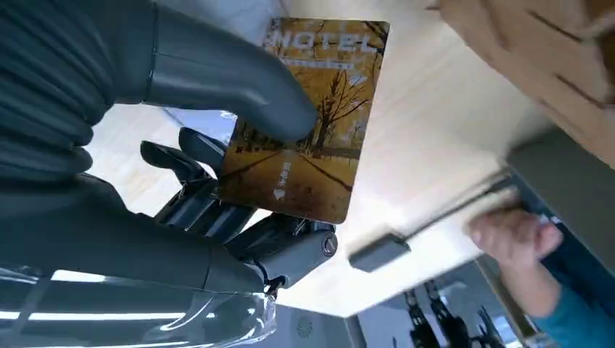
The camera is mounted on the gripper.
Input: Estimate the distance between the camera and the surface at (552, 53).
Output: 104 mm.
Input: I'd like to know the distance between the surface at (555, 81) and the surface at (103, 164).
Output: 230 mm.
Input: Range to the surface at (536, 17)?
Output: 99 mm.
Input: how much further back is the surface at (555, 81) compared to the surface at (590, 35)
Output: 29 mm.
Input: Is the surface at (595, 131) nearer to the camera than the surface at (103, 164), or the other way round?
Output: The surface at (595, 131).
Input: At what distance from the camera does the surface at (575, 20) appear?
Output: 85 mm.
